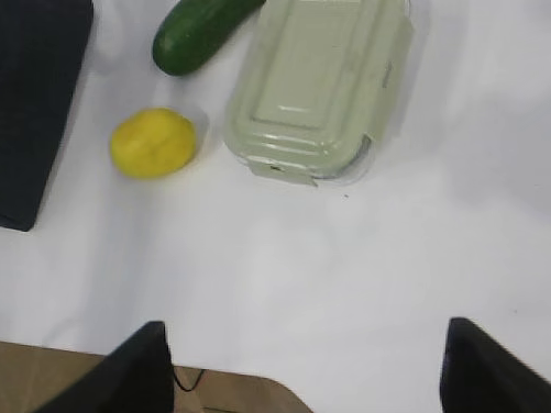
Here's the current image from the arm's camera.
Query: How far forward, along the gripper's axis, is the cucumber at (194, 30) from the tips of the jaws? Measure in cm. Leave out the unit.
Result: 35.6
Query: How much approach distance remains between the fingertips and the lemon at (153, 143)? Measure in cm. Leave out the unit.
Result: 29.4
Query: Which way should I jog the tool to line it up with the lemon at (153, 143), left or right?
Result: left
